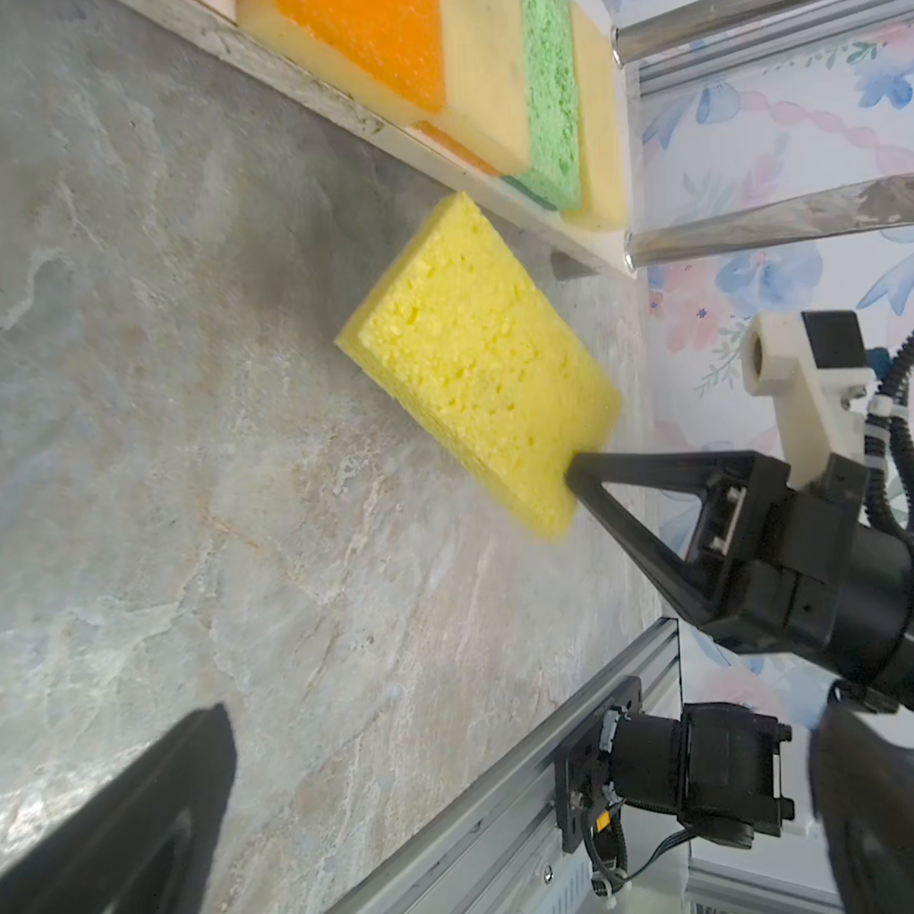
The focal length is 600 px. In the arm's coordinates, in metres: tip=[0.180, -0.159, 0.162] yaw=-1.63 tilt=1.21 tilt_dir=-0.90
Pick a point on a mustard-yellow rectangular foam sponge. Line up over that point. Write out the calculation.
Mustard-yellow rectangular foam sponge: pixel (458, 337)
Spot straight below the gripper: (23, 648)
Gap right in the picture ≈ 0.090 m
Gap up in the picture ≈ 0.094 m
Picture right, in the arm's axes = (cos(yaw), sin(yaw)) = (cos(-1.63), sin(-1.63)) = (-0.059, -0.998)
Picture up, in the arm's axes = (-sin(yaw), cos(yaw)) = (0.998, -0.059)
Move = gap right × picture right + gap up × picture up = 0.090 × (-0.059, -0.998) + 0.094 × (0.998, -0.059) = (0.089, -0.095) m
New position = tip + move = (0.180, -0.159) + (0.089, -0.095) = (0.269, -0.254) m
Distance to move = √(0.089² + (-0.095)²) = 0.130 m
Lined up before the move (within 0.02 m)? 0.130 ≥ 0.02, so no
